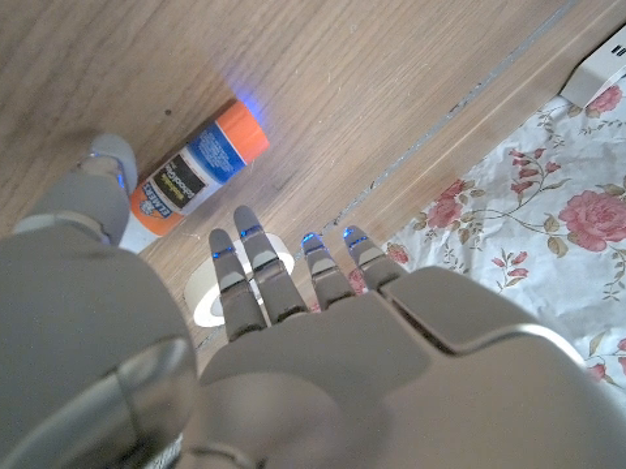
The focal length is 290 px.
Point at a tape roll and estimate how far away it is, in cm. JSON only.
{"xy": [202, 295], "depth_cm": 25.5}
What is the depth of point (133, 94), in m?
0.13
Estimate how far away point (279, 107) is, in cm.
18.1
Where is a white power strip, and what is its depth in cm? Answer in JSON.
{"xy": [620, 64], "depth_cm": 42.0}
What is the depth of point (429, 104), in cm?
28.2
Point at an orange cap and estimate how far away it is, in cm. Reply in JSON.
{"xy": [239, 125], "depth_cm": 14.7}
